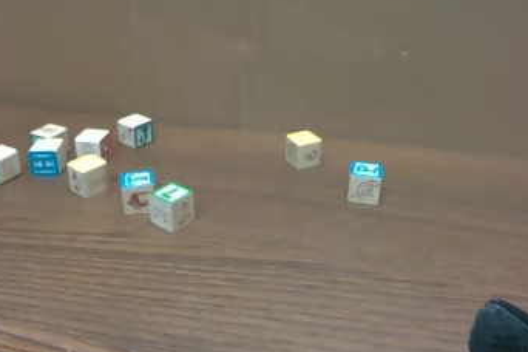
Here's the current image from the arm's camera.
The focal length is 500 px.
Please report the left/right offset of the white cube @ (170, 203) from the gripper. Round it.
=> left: 2 in
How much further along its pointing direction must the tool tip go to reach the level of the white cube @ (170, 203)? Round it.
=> approx. 12 in
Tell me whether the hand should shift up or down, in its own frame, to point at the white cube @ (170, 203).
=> down
